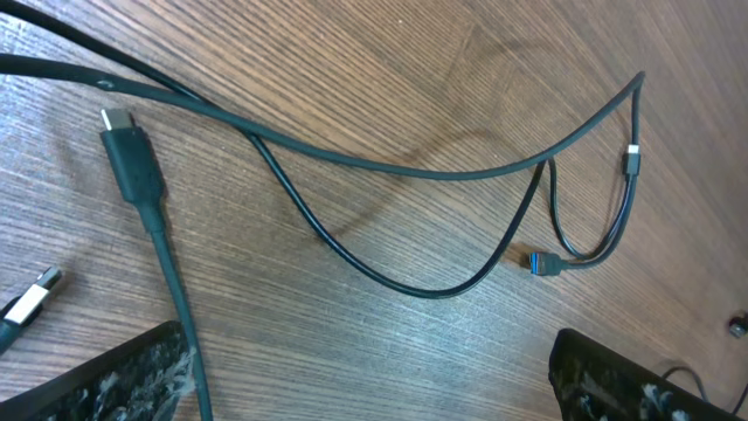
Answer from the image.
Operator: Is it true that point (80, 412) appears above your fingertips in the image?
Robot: No.
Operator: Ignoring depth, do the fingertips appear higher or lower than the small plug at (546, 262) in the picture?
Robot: Lower.
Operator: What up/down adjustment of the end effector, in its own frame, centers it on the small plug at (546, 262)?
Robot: Down: 2.3 inches.
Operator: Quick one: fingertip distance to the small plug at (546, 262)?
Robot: 6.9 inches.
